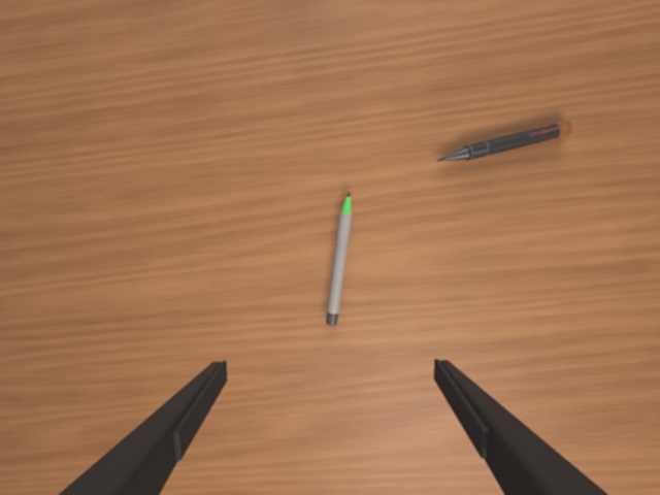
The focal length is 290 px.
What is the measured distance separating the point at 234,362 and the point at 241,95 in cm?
20.9

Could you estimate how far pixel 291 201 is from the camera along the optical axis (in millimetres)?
221

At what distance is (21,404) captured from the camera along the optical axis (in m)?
0.263

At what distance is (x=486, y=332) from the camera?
0.231m

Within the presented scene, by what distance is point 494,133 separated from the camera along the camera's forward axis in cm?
20.7

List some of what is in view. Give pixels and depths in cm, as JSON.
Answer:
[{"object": "pen", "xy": [339, 262], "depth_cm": 21.8}]

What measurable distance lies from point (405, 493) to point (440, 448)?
55mm

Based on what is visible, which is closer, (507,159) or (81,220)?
(507,159)

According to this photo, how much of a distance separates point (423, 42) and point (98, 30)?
227 mm

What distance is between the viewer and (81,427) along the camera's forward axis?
0.264m

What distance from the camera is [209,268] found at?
0.233 metres

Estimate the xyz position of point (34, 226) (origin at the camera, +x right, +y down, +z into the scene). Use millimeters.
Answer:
(-235, -17, 234)

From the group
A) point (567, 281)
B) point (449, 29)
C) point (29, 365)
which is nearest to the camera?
point (449, 29)

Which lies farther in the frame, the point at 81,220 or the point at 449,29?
the point at 81,220

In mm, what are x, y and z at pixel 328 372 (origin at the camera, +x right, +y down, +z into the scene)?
(-1, 104, 243)

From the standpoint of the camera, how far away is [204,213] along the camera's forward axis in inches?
8.89

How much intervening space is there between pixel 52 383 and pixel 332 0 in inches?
14.96

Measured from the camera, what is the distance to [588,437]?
0.243 metres
